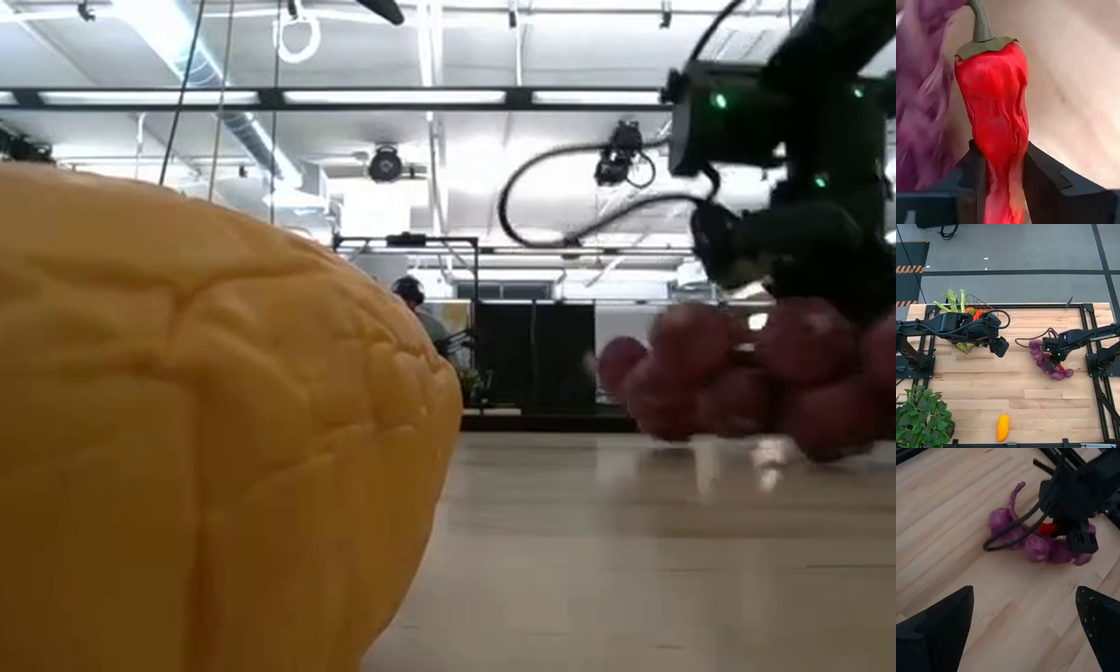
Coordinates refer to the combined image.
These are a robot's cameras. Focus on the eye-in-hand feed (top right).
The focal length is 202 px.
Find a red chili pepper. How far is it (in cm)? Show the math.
Pixel: (996, 106)
Edge pixels: (967, 112), (1026, 111)
Apparent size = sqrt((1026 - 967)**2 + (112 - 111)**2) = 59 px
Physical size ~ 2.6 cm
Distance from the camera = focal length * physical size / apparent size = 202 * 2.6 / 59 = 8.9 cm
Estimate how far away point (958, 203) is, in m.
0.038
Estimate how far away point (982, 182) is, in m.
0.075
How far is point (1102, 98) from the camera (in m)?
0.129
